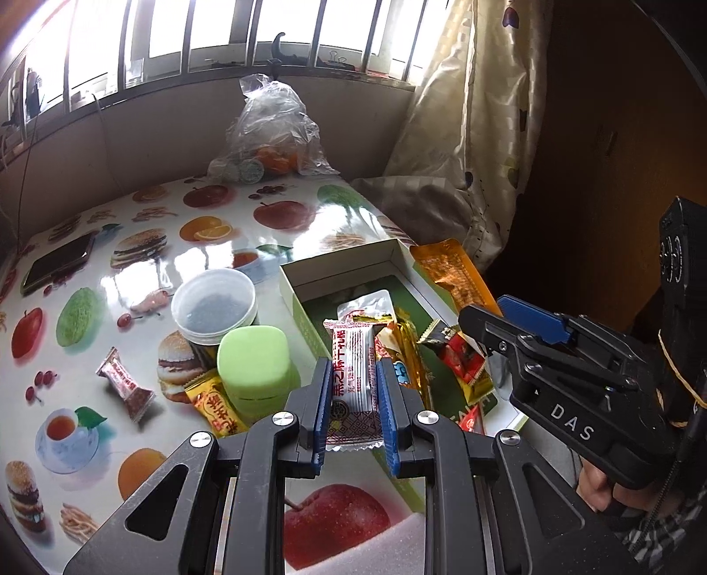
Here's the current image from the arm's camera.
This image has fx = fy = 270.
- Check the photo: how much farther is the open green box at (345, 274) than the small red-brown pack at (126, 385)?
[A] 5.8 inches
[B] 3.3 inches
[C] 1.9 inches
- [A]
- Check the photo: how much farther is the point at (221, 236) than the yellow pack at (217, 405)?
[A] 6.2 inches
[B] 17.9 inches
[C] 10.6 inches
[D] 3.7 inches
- [A]
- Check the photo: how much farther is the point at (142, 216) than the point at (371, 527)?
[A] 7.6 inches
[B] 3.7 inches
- [A]
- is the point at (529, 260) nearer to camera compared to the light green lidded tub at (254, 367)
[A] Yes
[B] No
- [B]
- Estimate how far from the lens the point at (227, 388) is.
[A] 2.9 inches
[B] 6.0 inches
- [B]
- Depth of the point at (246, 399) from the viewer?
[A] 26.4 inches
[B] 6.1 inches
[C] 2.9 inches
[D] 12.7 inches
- [B]
